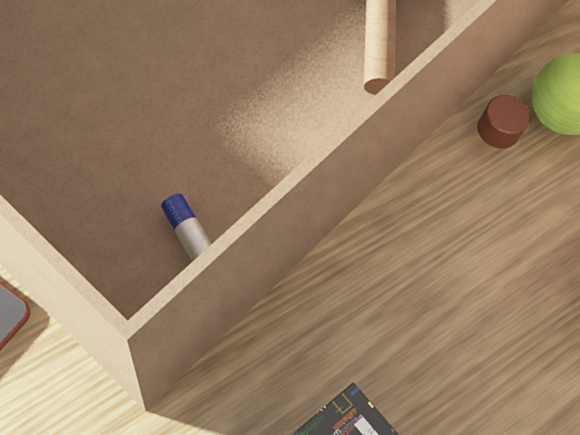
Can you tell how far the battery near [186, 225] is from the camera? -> The battery near [186, 225] sits about 608 mm away.
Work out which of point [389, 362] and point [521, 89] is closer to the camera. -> Point [389, 362] is the nearer one.
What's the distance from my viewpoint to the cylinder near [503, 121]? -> Around 666 mm.
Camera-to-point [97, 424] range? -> Around 565 mm.
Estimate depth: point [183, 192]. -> 638 mm from the camera.
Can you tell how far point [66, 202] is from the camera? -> Roughly 626 mm from the viewpoint.
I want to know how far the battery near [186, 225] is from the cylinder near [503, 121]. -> Around 261 mm.
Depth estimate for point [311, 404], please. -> It's about 585 mm away.
